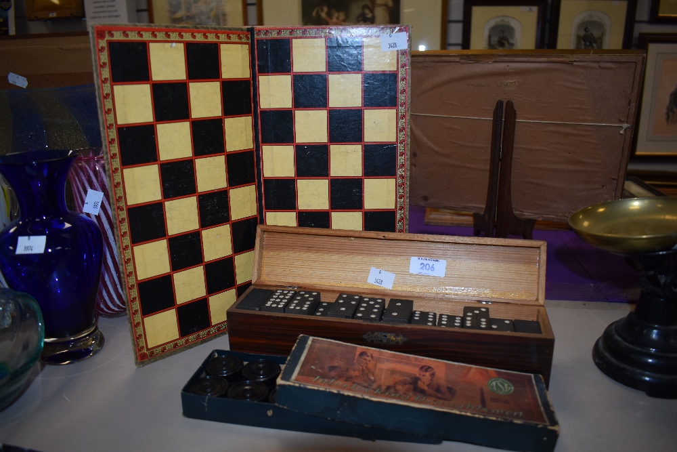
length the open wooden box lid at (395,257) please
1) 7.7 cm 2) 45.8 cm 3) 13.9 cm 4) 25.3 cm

4)

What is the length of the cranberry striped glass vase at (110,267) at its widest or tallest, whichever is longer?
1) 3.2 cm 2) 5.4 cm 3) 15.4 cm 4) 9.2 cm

3)

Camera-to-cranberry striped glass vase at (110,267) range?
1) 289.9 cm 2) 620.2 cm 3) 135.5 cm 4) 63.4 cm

4)

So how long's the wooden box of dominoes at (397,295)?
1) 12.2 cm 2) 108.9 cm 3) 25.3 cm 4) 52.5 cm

3)

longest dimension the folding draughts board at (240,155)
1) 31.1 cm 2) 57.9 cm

1)

